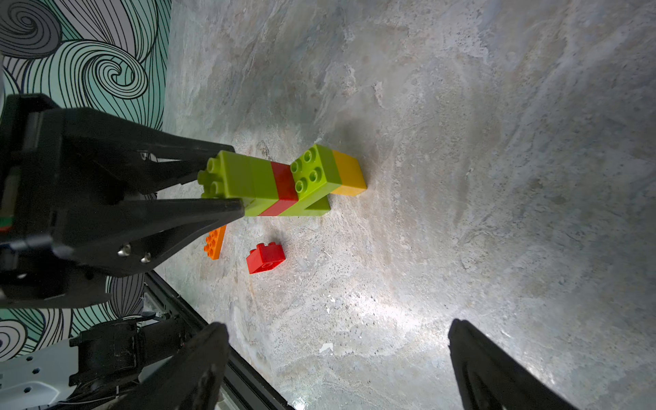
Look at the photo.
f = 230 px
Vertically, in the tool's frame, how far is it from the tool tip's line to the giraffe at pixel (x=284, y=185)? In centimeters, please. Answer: up 1.6 cm
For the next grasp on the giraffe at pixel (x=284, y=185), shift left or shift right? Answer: left
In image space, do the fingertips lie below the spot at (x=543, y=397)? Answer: no
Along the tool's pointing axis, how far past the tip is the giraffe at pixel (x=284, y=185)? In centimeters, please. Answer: 11.1 cm
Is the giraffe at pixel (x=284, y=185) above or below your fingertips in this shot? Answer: above
